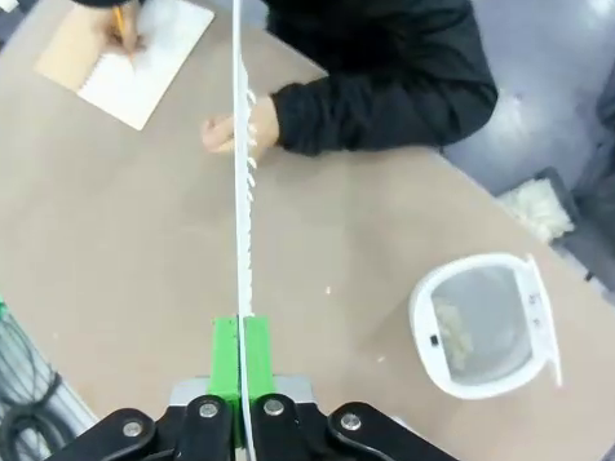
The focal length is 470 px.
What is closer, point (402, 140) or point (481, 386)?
point (481, 386)

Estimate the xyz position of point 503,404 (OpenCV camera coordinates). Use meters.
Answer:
(0.247, 0.215, 0.526)

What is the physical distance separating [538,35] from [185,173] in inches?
55.87

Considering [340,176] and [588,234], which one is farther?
[588,234]

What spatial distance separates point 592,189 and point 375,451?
1389 millimetres

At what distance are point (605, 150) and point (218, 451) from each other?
1610mm

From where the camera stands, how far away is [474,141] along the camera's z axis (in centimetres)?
144.1

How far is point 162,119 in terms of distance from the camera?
25.31 inches

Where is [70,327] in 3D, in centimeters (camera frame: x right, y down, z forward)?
(-35.8, 14.6, 63.9)

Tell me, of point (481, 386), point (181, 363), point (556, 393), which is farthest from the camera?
point (181, 363)

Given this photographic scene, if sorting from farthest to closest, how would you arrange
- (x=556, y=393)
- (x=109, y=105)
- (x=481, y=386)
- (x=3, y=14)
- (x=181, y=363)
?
(x=3, y=14) > (x=109, y=105) > (x=181, y=363) > (x=556, y=393) > (x=481, y=386)

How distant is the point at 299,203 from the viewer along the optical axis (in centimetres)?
59.6

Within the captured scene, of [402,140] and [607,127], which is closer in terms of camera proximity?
[402,140]

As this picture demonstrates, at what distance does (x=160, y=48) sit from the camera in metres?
0.655

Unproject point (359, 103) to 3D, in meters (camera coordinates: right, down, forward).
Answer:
(0.061, -0.147, 0.532)

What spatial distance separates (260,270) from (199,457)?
1.685 feet

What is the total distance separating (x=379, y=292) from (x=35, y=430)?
2.455ft

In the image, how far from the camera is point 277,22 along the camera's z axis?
71.4cm

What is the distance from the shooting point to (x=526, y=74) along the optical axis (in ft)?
4.701

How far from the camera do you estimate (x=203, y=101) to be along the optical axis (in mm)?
634

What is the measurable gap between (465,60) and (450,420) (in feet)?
1.434

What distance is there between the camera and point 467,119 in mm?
541

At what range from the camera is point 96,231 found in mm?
645
